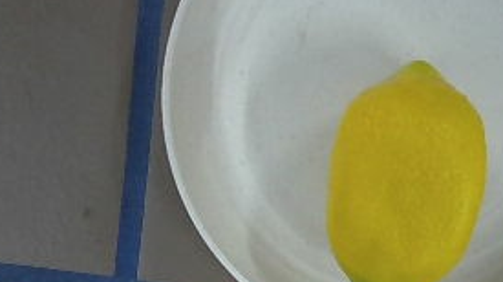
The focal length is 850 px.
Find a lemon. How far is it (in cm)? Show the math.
Position in the image: (406, 182)
Endpoints: (329, 179), (483, 190)
Size in pixels = √((483 − 329)² + (190 − 179)²) = 154 px
Physical size ≈ 5.7 cm
Depth = focal length × physical size ÷ size in pixels = 850 × 5.7 ÷ 154 = 31.5 cm
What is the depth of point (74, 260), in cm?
36.6
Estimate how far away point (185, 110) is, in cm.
33.5
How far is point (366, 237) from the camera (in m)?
0.314
